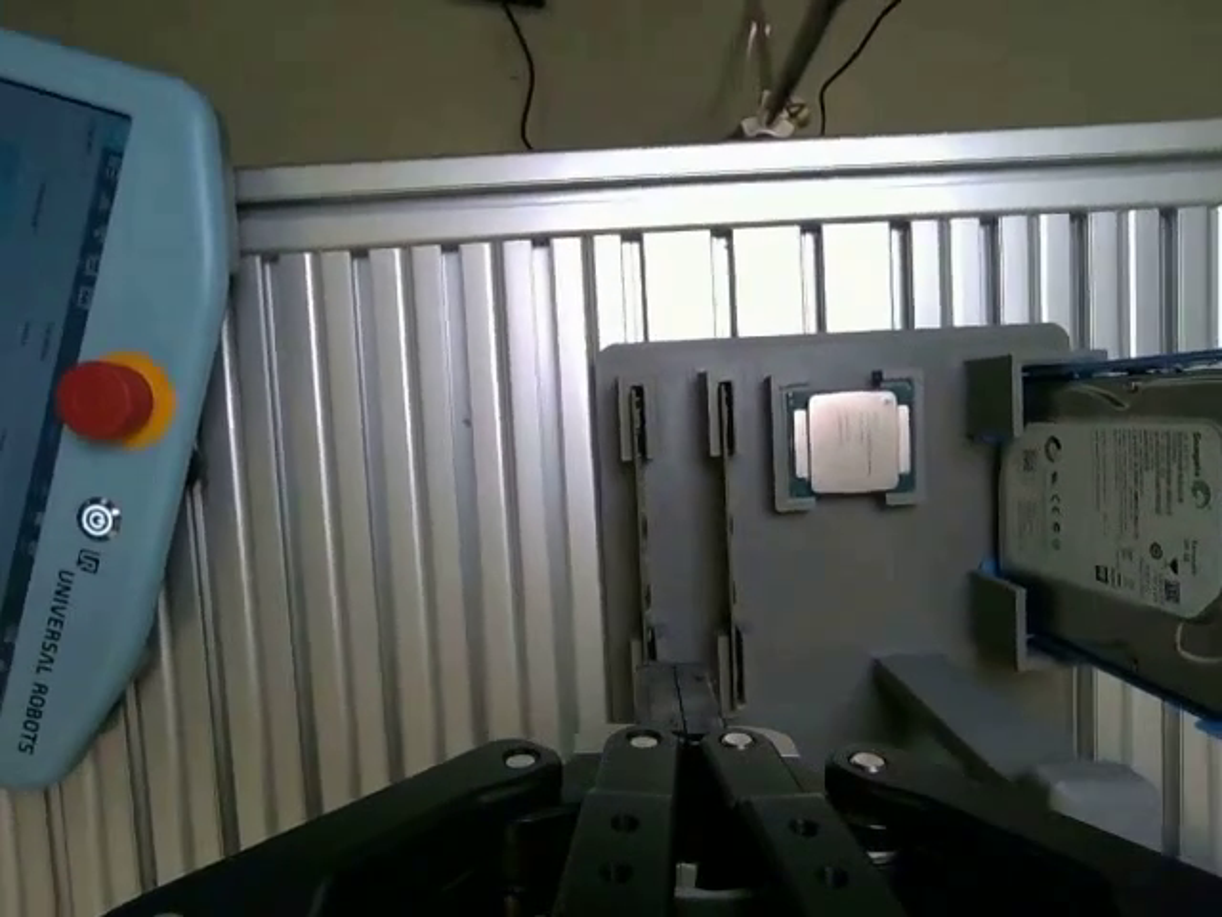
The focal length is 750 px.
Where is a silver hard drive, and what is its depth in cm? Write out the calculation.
Location: (1116, 514)
Endpoints: (1109, 362), (1109, 669)
Size in the image = 669 - 362 = 307 px
Physical size: about 10.6 cm
Distance from the camera = focal length * physical size / size in the image = 750 * 10.6 / 307 = 25.9 cm
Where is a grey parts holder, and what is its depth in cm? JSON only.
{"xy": [820, 610], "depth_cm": 33.1}
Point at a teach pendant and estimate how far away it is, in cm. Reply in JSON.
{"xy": [86, 384], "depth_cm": 27.2}
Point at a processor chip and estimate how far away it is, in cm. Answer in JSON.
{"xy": [850, 442], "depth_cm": 31.4}
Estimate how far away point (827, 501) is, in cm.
32.8
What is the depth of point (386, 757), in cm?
34.2
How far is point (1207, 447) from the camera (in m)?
0.21
